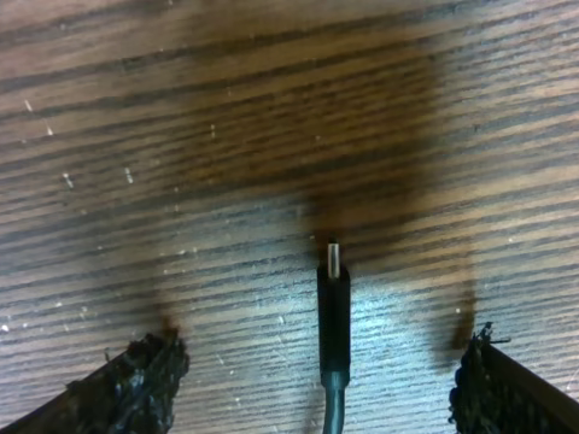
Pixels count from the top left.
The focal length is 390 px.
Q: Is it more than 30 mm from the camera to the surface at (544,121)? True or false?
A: True.
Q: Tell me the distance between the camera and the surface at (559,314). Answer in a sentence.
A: Along the camera's viewing axis, the surface at (559,314) is 90 mm out.
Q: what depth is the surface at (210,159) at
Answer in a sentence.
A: The camera sees the surface at (210,159) at a depth of 80 mm.
